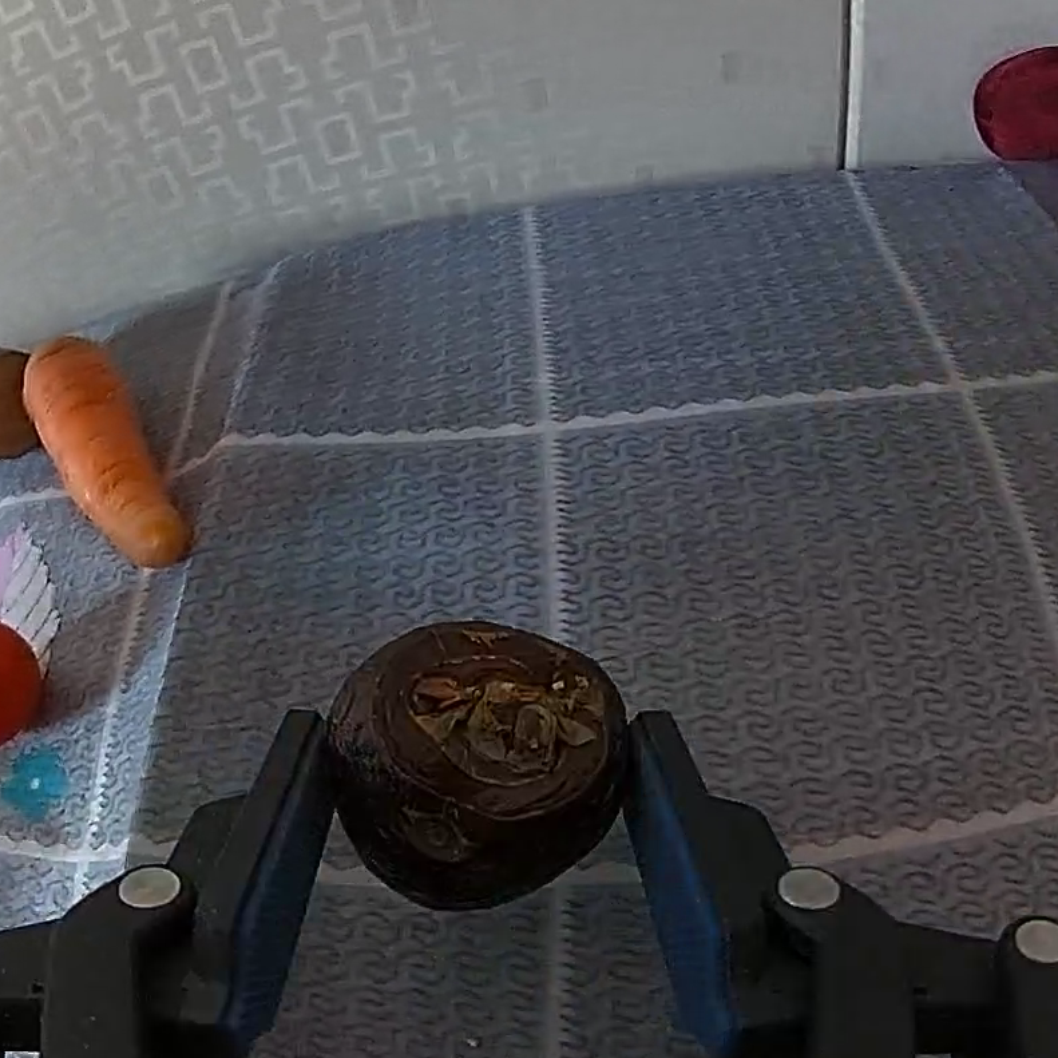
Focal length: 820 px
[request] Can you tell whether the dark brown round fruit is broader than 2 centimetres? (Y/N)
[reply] Y
